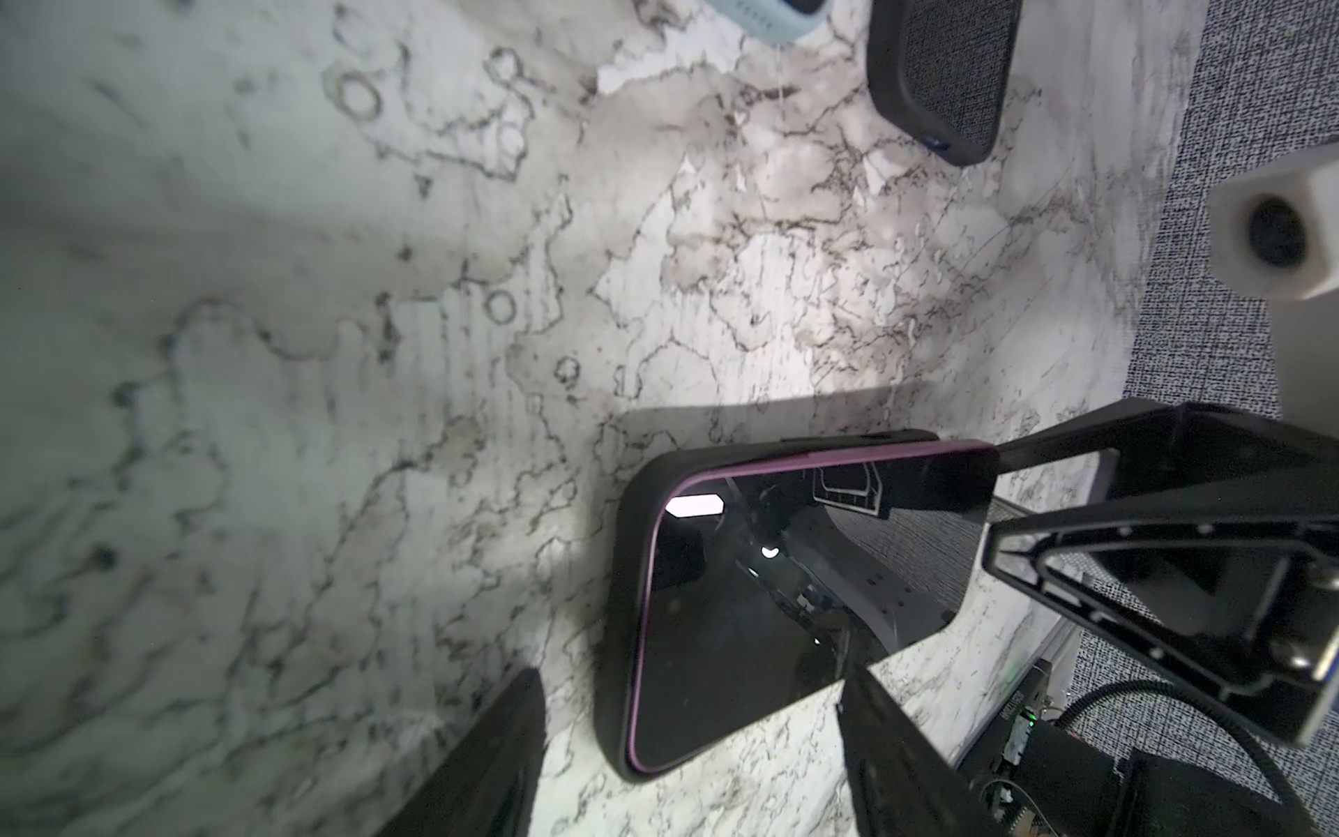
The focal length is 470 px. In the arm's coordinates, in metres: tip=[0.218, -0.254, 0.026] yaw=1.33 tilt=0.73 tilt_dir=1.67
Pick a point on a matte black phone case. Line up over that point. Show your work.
Matte black phone case: pixel (625, 579)
Where the gripper would land: (656, 674)
Offset right in the image ~ -0.004 m
Offset up in the image ~ 0.021 m
Image right, in the arm's axes = (cos(yaw), sin(yaw)) = (cos(1.33), sin(1.33)) = (0.238, 0.971)
Image up, in the arm's axes = (-sin(yaw), cos(yaw)) = (-0.971, 0.238)
Move = offset right * image right + offset up * image up = -0.004 * (0.238, 0.971) + 0.021 * (-0.971, 0.238) = (-0.021, 0.001) m
Target = tip + move = (0.218, -0.254) + (-0.021, 0.001) = (0.197, -0.253) m
Length of the move = sqrt((-0.021)**2 + 0.001**2) = 0.021 m
Lined up before the move (within 0.02 m)? 0.021 >= 0.02, so no
